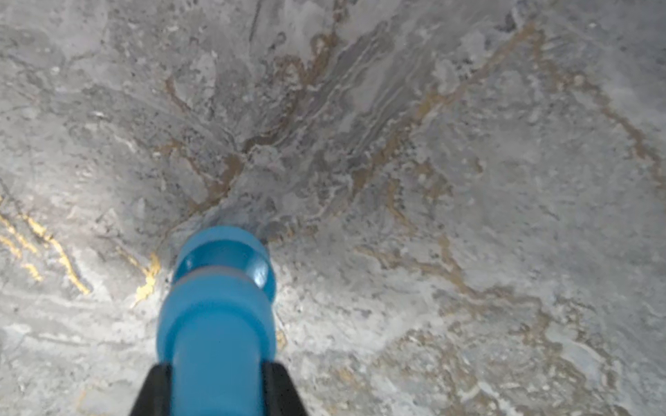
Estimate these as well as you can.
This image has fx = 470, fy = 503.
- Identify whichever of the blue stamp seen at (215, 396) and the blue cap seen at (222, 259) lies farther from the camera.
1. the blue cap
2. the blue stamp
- 1.
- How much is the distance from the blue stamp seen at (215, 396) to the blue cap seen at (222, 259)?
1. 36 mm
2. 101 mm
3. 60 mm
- 1.
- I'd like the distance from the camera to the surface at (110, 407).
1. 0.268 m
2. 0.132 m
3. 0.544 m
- 2.
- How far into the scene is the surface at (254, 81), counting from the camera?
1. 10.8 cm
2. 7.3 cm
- 1.
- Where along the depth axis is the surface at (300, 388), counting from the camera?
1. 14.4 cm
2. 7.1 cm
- 1.
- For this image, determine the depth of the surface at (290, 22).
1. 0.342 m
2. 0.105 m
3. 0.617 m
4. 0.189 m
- 2.
